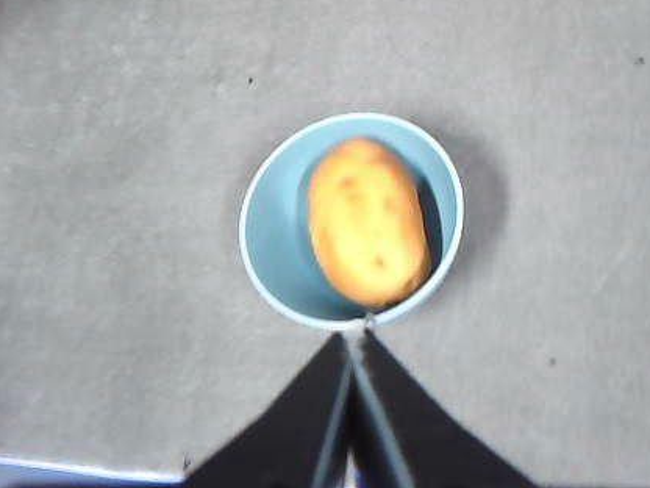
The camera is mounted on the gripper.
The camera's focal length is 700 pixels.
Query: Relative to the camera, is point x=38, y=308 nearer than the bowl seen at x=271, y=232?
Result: No
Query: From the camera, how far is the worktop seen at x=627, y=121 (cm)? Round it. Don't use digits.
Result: Thirty-nine centimetres
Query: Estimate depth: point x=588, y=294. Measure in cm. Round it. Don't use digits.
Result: Thirty-seven centimetres
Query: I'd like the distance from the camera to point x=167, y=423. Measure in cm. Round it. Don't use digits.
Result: Forty-two centimetres
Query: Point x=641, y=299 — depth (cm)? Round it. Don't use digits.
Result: Thirty-six centimetres
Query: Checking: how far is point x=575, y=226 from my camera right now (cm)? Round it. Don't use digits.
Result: Thirty-eight centimetres
